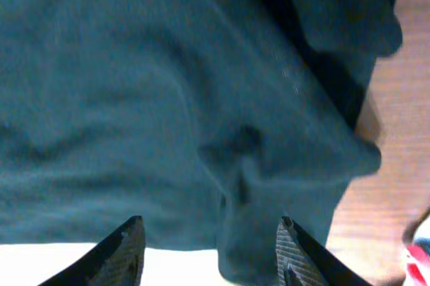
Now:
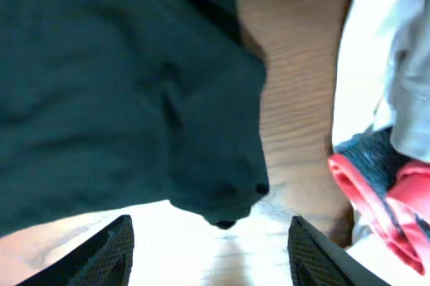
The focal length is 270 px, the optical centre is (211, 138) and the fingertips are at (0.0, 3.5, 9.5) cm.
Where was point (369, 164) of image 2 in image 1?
out of view
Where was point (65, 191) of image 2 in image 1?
[99, 222]
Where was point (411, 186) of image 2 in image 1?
out of view
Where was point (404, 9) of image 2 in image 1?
out of view
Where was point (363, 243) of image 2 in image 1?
out of view
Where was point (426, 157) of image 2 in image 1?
out of view
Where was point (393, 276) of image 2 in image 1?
out of view
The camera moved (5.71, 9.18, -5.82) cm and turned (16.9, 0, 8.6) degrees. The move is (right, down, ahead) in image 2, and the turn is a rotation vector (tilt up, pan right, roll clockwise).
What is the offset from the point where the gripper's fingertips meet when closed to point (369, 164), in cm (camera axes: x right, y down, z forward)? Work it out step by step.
Same point in image 1: out of view, so can't triangulate
Depth ~ 20.2 cm
Right of the camera = (x - centre x) * depth / focal length = (369 - 211) * 20.2 / 270 = 11.8 cm
Down from the camera = (y - centre y) * depth / focal length = (164 - 138) * 20.2 / 270 = 1.9 cm
Offset = (right, down, depth) - fingertips = (11.8, 1.9, 20.2) - (0.0, 3.5, 9.5) = (11.8, -1.6, 10.7) cm
Between the fingers? no
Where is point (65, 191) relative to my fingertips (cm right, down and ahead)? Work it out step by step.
Same point in image 1: (99, 222)
Lens distortion: small
With the camera's turn undone = (99, 222) rotated by (-16.9, 0, -8.6) degrees = (103, 341)
Disparity in y = 341 - 191 = 150 px
Pixels from centre = 341 - 138 = 203 px
Depth = (focal length * move down - pixels from centre * move ahead) / disparity = (270 * 9.18 - 203 * (-5.82)) / 150 = (2478.6 - (-1181.46)) / 150 = 3660.06 / 150 = 24.4 cm
Right of the camera = (x - centre x) * depth / focal length = (65 - 211) * 24.4 / 270 = -13.2 cm
Down from the camera = (y - centre y) * depth / focal length = (191 - 138) * 24.4 / 270 = 4.8 cm
Offset = (right, down, depth) - fingertips = (-13.2, 4.8, 24.4) - (0.0, 3.5, 9.5) = (-13.2, 1.3, 14.9) cm
Between the fingers? no
